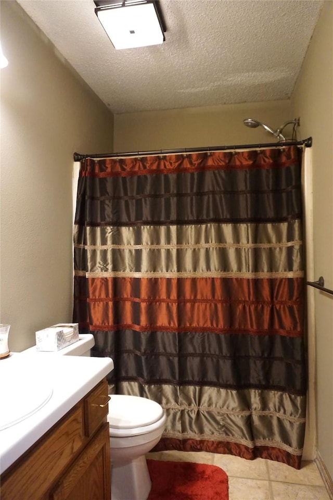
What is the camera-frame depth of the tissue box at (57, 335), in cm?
161.3
